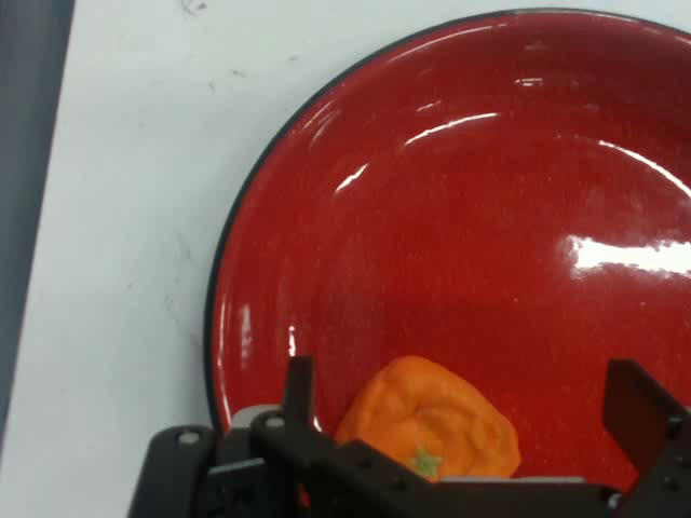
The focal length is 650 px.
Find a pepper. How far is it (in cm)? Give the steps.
Pixel: (431, 426)
Endpoints: (360, 390), (521, 460)
Span in the image = √((521 − 360)² + (460 − 390)²) = 176 px
True span ≈ 5.7 cm
Distance from the camera = focal length × true span / span in the image = 650 × 5.7 / 176 = 21.1 cm
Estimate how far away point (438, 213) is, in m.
0.273
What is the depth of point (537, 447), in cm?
24.4
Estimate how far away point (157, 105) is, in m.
0.303
